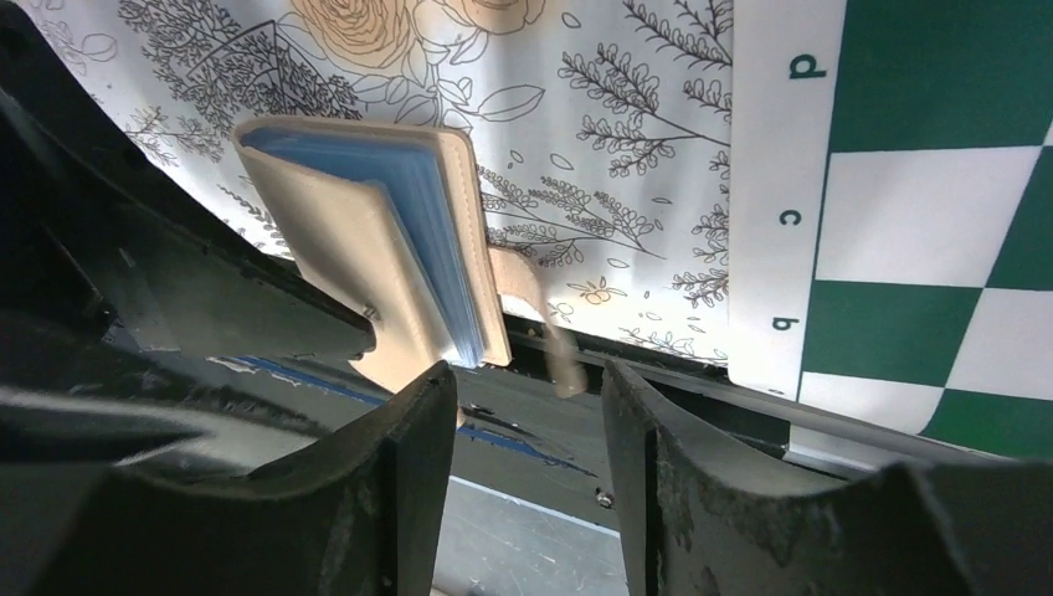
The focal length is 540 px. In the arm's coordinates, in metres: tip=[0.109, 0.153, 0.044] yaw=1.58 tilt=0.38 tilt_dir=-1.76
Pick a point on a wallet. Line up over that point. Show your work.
Wallet: pixel (366, 185)
Going straight down, the gripper lands at: (575, 275)
Error right in the picture ≈ -0.062 m
Error up in the picture ≈ 0.031 m
Picture right, in the arm's axes = (cos(yaw), sin(yaw)) = (cos(1.58), sin(1.58)) = (-0.009, 1.000)
Picture up, in the arm's axes = (-sin(yaw), cos(yaw)) = (-1.000, -0.009)
Move = error right × picture right + error up × picture up = -0.062 × (-0.009, 1.000) + 0.031 × (-1.000, -0.009) = (-0.030, -0.062) m
New position = tip + move = (0.109, 0.153) + (-0.030, -0.062) = (0.079, 0.091) m
Length of the move = √((-0.030)² + (-0.062)²) = 0.069 m
Already lined up (within 0.02 m)? 0.069 ≥ 0.02, so no
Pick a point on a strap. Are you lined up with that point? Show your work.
Strap: pixel (517, 282)
Going straight down, the gripper lands at: (575, 275)
Error right in the picture ≈ -0.021 m
Error up in the picture ≈ -0.010 m
Picture right, in the arm's axes = (cos(yaw), sin(yaw)) = (cos(1.58), sin(1.58)) = (-0.009, 1.000)
Picture up, in the arm's axes = (-sin(yaw), cos(yaw)) = (-1.000, -0.009)
Move = error right × picture right + error up × picture up = -0.021 × (-0.009, 1.000) + (-0.010) × (-1.000, -0.009) = (0.010, -0.021) m
New position = tip + move = (0.109, 0.153) + (0.010, -0.021) = (0.119, 0.132) m
Length of the move = √(0.010² + (-0.021)²) = 0.023 m
Lined up (within 0.02 m)? 0.023 ≥ 0.02, so no
